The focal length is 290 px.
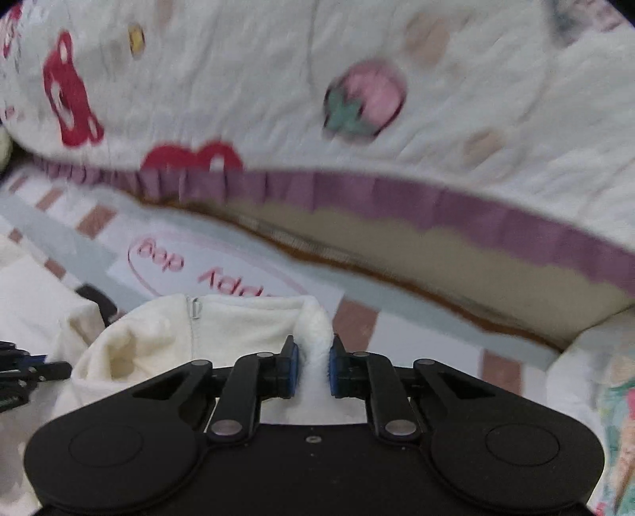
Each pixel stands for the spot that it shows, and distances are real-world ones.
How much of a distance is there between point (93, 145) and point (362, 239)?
474 mm

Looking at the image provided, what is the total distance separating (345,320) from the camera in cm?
30.7

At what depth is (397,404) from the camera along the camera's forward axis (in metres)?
0.07

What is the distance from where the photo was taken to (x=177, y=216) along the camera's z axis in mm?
377

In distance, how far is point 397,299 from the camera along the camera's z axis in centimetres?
32.7

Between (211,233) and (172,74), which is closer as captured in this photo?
(172,74)

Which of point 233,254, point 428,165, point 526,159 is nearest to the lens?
point 526,159

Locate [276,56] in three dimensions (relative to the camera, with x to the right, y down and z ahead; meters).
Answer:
(-0.032, -0.179, 0.200)

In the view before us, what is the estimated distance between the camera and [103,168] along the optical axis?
396 mm

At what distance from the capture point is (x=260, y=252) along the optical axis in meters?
0.35

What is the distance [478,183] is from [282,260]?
0.23 m

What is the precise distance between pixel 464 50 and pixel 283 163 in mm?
197

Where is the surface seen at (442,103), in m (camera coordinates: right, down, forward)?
(0.094, -0.122, 0.177)

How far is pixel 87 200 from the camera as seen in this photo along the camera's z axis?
0.40 metres

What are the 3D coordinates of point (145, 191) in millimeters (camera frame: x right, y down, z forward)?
(-261, -123, 394)

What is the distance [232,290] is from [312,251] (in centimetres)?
10.6

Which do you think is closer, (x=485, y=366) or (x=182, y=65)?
(x=182, y=65)

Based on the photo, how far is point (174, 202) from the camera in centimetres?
39.3

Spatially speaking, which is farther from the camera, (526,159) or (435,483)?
(526,159)

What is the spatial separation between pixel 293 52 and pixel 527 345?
408mm

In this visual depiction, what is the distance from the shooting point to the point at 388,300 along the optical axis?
32.5cm

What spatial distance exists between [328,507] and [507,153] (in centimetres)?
23.5

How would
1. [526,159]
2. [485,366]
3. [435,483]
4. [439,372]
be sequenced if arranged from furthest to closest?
1. [485,366]
2. [526,159]
3. [439,372]
4. [435,483]
